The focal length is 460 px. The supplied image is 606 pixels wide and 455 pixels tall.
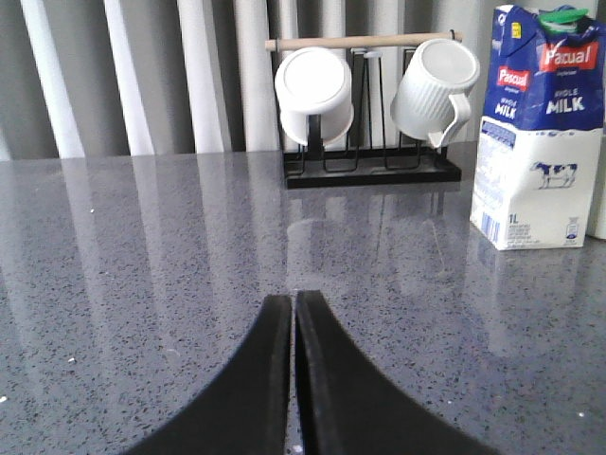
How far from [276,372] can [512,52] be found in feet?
1.240

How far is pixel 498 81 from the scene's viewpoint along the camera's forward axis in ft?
1.321

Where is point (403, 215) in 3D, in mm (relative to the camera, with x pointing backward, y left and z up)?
(-491, -106, -10)

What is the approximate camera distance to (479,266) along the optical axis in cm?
38.6

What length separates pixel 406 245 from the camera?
426 millimetres

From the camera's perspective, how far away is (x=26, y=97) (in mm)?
756

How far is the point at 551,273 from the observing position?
0.372 m

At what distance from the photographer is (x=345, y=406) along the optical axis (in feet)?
0.222

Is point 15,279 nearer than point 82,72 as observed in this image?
Yes

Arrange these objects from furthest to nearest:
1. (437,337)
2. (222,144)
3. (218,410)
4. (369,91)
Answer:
(222,144), (369,91), (437,337), (218,410)

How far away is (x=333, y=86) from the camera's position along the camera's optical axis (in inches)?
19.98

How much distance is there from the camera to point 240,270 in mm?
398

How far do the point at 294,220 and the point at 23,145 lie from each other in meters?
0.552

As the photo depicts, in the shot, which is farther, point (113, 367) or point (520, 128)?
point (520, 128)

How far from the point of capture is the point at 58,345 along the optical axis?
1.029 ft

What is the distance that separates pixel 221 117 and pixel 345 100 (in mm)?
293

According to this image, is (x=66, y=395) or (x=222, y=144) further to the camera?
(x=222, y=144)

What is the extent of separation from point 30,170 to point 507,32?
67.7cm

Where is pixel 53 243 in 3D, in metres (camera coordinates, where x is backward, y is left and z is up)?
(-0.468, 0.250, -0.036)

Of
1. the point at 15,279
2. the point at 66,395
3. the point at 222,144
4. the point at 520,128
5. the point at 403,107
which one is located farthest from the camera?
the point at 222,144

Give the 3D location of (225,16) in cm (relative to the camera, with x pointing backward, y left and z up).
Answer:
(-70.7, 11.8, 28.7)

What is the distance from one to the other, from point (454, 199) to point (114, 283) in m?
0.364

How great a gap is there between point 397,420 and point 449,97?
0.489m
